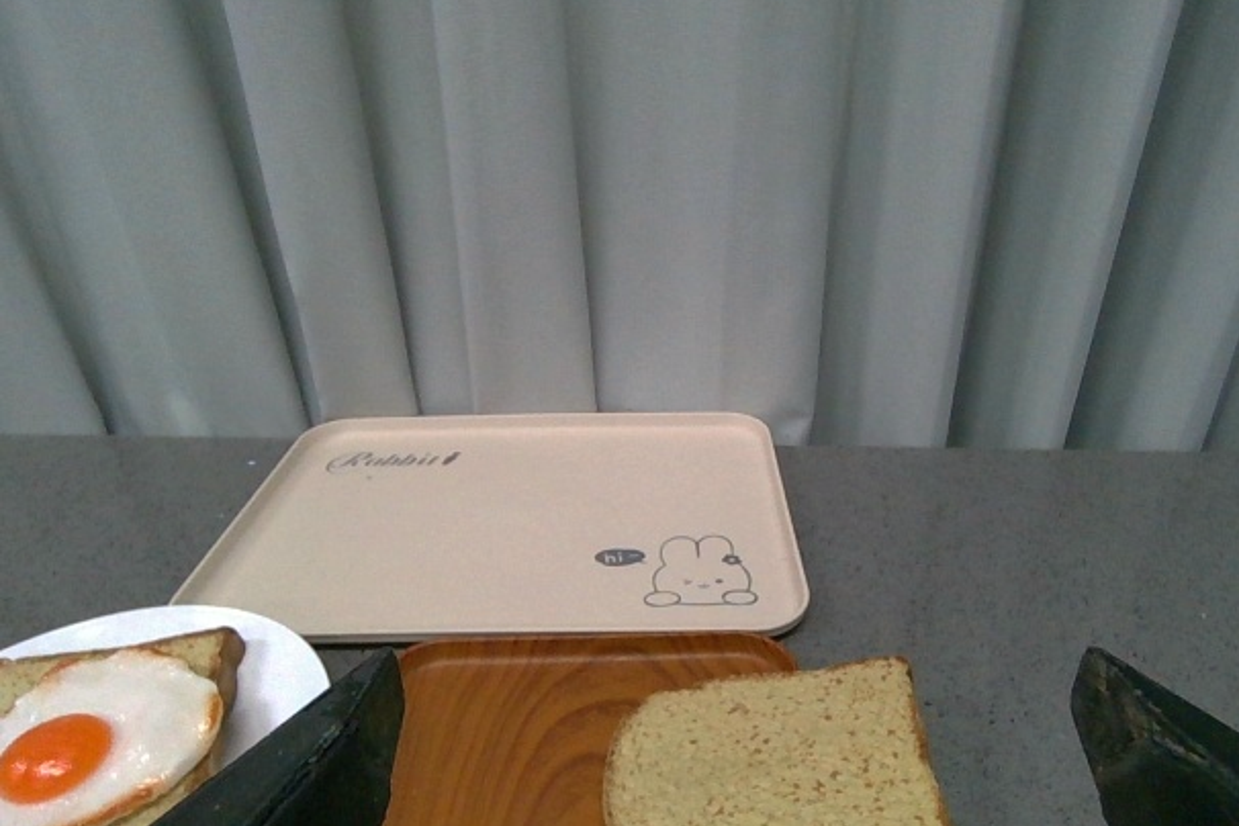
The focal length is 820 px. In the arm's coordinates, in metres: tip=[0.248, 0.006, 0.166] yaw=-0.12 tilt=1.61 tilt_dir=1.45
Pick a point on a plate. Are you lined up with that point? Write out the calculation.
Plate: at (283, 675)
Spot straight below the gripper: below the image
Gap right in the image ≈ -0.199 m
Gap up in the image ≈ 0.231 m
Image right, in the arm's axes = (cos(yaw), sin(yaw)) = (cos(-0.12), sin(-0.12)) = (0.993, -0.120)
Image up, in the arm's axes = (-sin(yaw), cos(yaw)) = (0.120, 0.993)
Move = gap right × image right + gap up × image up = -0.199 × (0.993, -0.120) + 0.231 × (0.120, 0.993) = (-0.170, 0.253) m
Goal = tip + move = (0.248, 0.006) + (-0.170, 0.253) = (0.078, 0.259) m
Length of the move = √((-0.170)² + 0.253²) = 0.305 m
Lined up (within 0.02 m)? 0.305 ≥ 0.02, so no
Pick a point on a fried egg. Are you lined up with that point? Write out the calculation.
Fried egg: at (111, 730)
Spot straight below the gripper: below the image
Gap right in the image ≈ -0.247 m
Gap up in the image ≈ 0.177 m
Image right, in the arm's axes = (cos(yaw), sin(yaw)) = (cos(-0.12), sin(-0.12)) = (0.993, -0.120)
Image up, in the arm's axes = (-sin(yaw), cos(yaw)) = (0.120, 0.993)
Move = gap right × image right + gap up × image up = -0.247 × (0.993, -0.120) + 0.177 × (0.120, 0.993) = (-0.224, 0.205) m
Goal = tip + move = (0.248, 0.006) + (-0.224, 0.205) = (0.024, 0.211) m
Length of the move = √((-0.224)² + 0.205²) = 0.304 m
Lined up (within 0.02 m)? 0.304 ≥ 0.02, so no
